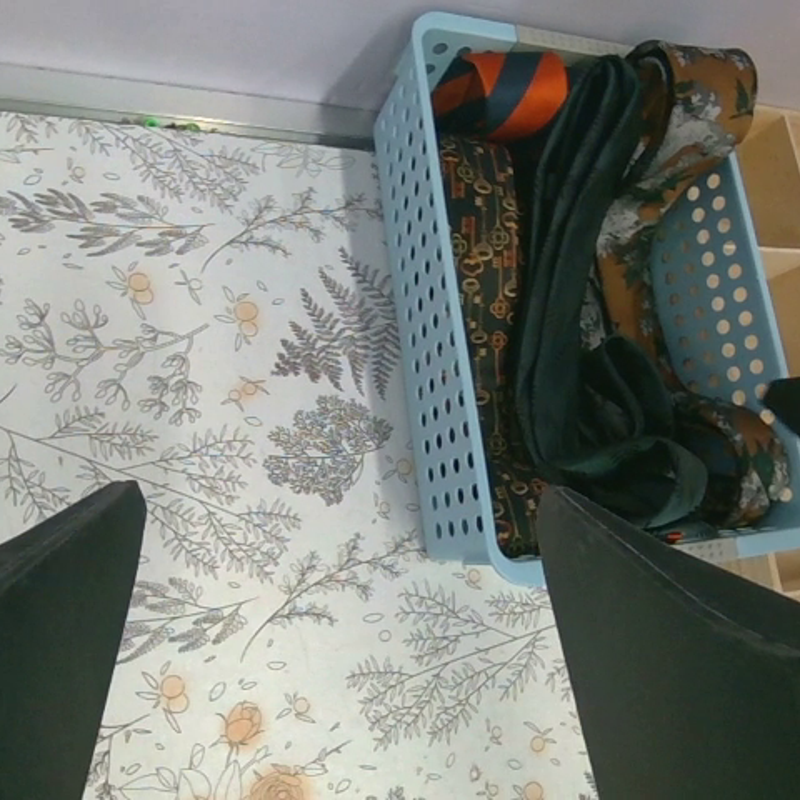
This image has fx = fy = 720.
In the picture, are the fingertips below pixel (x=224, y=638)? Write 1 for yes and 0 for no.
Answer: 0.
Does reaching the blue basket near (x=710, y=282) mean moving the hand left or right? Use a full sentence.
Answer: With the gripper as reference, the blue basket sits to the right.
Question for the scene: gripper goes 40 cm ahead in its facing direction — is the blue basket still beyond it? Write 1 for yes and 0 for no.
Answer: 0
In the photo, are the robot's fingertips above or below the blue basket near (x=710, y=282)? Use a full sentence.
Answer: In the photo, the robot's fingertips are below the blue basket near (x=710, y=282).
